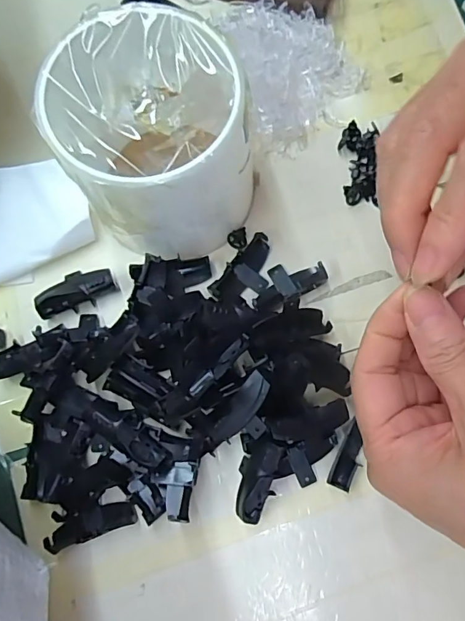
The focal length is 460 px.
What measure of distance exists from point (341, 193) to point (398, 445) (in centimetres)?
15.8

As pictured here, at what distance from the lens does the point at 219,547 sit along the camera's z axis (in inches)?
8.43

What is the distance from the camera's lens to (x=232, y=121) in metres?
0.202

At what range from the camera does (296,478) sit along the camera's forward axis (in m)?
0.220

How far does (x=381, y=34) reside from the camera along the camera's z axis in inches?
11.80

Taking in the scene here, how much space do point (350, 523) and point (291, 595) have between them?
45mm

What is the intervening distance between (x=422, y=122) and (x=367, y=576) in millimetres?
197

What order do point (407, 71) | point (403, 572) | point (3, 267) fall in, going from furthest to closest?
point (407, 71)
point (3, 267)
point (403, 572)

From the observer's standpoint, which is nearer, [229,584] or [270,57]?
[229,584]

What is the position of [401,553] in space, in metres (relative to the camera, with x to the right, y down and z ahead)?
(0.083, 0.119, 0.204)

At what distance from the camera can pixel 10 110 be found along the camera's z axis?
29.6 cm

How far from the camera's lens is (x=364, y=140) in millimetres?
272

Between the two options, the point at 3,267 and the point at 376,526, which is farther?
the point at 3,267

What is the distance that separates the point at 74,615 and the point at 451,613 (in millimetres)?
181

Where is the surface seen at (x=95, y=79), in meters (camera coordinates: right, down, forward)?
(-0.056, -0.095, 0.217)

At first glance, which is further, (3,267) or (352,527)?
(3,267)

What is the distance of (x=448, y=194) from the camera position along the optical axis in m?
0.153

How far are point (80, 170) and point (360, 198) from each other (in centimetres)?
14.7

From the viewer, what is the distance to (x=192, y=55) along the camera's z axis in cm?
21.7

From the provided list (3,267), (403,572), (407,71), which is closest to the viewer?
(403,572)

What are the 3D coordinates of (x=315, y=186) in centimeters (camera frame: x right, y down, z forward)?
(4.9, -6.8, 27.0)

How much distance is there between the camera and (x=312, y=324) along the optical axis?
238 millimetres

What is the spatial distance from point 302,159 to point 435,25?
123 mm
